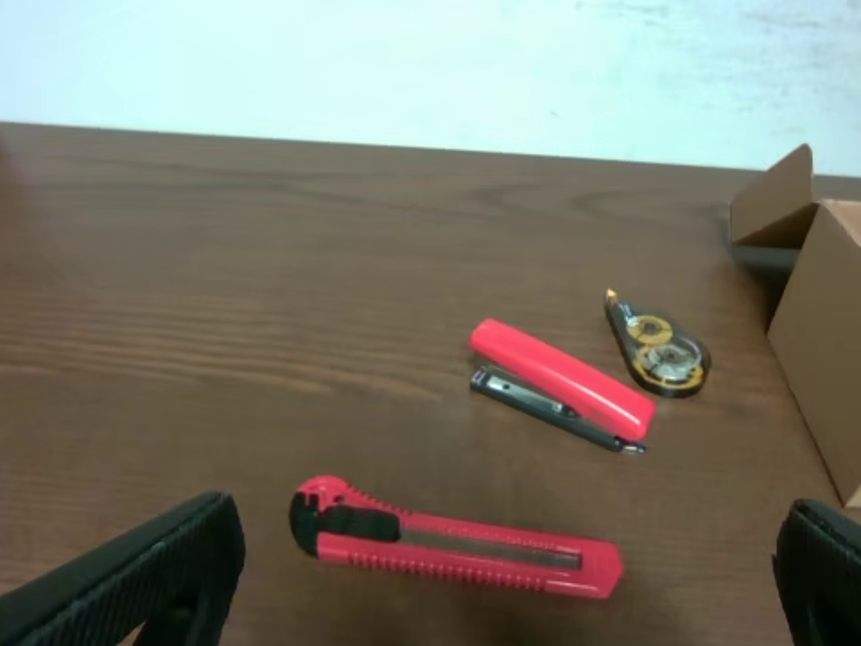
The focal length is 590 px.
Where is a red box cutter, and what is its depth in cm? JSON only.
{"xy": [352, 530], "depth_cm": 24.6}
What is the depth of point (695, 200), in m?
0.54
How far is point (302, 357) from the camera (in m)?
0.35
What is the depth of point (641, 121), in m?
0.57
